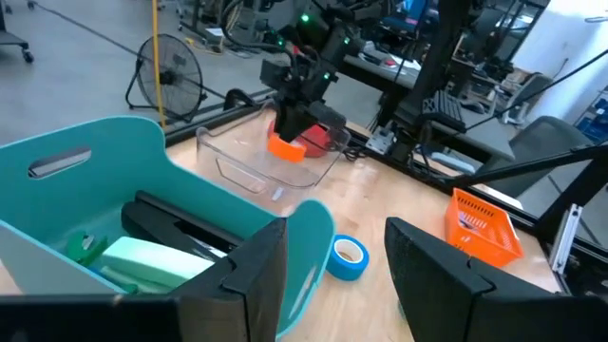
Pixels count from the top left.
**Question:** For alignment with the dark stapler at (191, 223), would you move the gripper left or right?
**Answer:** left

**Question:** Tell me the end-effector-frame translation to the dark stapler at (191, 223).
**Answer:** left 14.4 cm, down 12.0 cm and forward 21.7 cm

